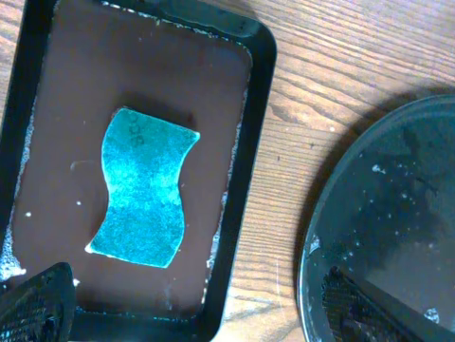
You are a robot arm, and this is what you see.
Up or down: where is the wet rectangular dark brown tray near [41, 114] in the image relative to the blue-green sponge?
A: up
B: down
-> A
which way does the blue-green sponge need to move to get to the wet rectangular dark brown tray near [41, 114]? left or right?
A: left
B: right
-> A
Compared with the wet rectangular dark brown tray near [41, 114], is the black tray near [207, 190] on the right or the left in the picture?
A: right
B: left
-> A
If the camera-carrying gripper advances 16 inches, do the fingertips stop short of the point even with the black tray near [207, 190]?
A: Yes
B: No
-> B
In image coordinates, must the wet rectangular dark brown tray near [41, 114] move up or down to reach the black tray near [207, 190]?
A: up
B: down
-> B
